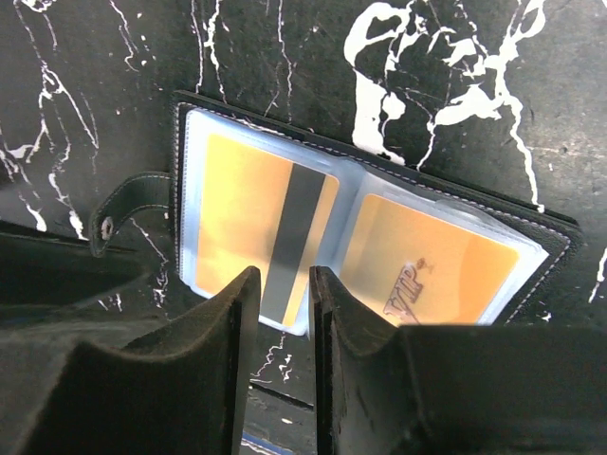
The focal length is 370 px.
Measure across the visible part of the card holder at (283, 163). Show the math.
Physical span ~ 16.9 cm
Edge pixels: (163, 187), (532, 309)
Apparent span = sqrt((532 - 163)**2 + (309 - 187)**2) = 389 px
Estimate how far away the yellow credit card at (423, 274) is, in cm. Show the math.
Physical span ~ 5.5 cm
Edge pixels: (348, 246), (491, 300)
Apparent span = sqrt((491 - 348)**2 + (300 - 246)**2) = 153 px
Distance from the camera = focal length * physical span / apparent span = 370 * 5.5 / 153 = 13.3 cm
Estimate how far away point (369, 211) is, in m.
0.14
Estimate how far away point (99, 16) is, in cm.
14.5
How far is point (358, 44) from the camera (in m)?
0.12
